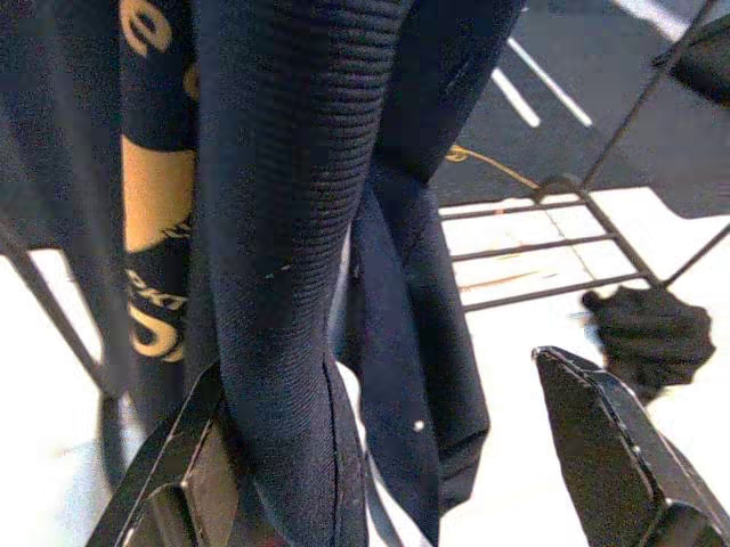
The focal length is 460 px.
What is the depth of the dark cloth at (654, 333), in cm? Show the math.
Physical span ≈ 19.3 cm
Edges: (638, 289), (674, 384)
Span in pixels = √((674 - 638)² + (384 - 289)²) = 102 px
Distance from the camera = focal length · physical span / span in pixels = 460 · 19.3 / 102 = 87.0 cm
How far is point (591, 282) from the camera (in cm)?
99.3
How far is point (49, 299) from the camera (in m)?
0.495
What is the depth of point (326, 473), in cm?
8.9
